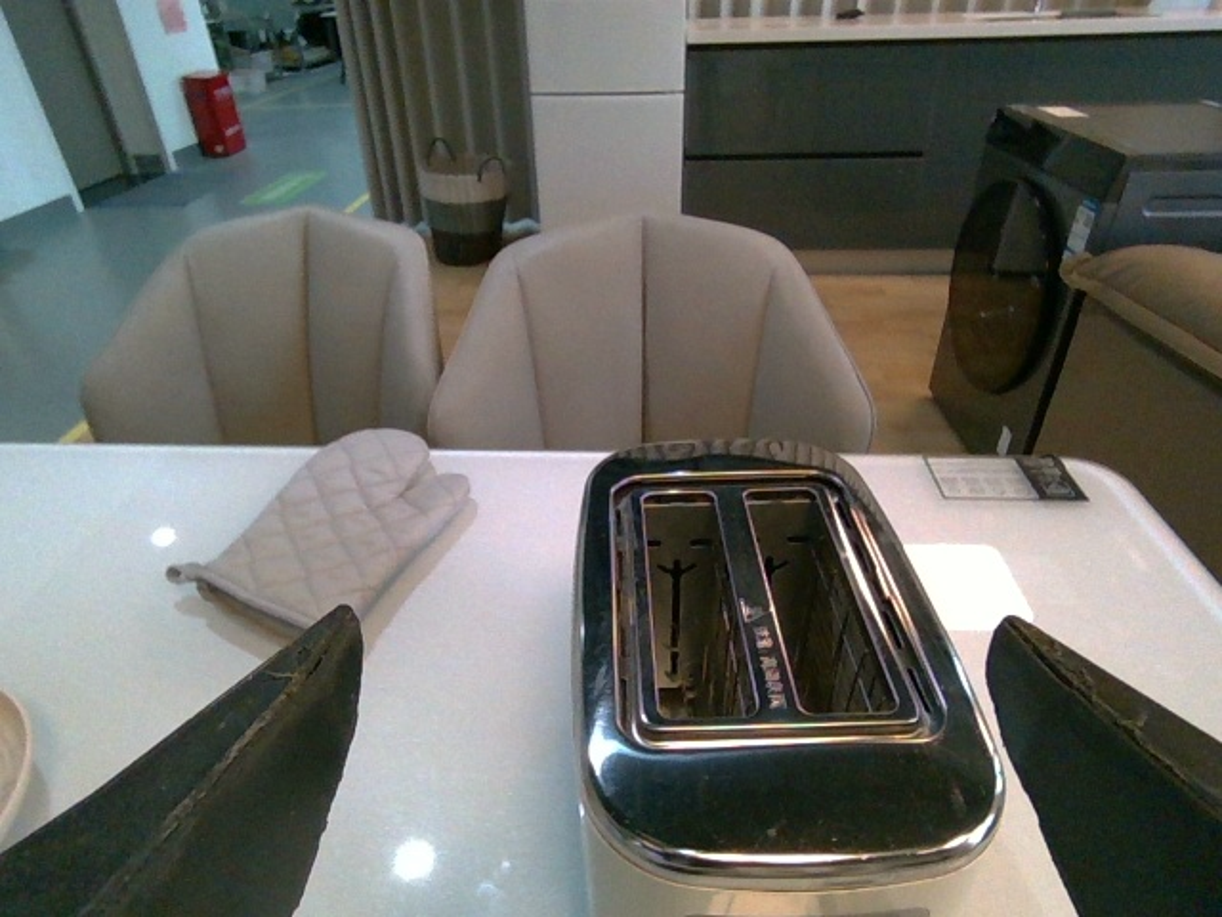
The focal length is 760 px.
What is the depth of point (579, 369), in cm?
91.3
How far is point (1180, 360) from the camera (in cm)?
129.2
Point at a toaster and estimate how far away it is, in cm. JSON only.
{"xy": [787, 753], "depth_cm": 26.6}
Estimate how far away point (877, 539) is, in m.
0.366
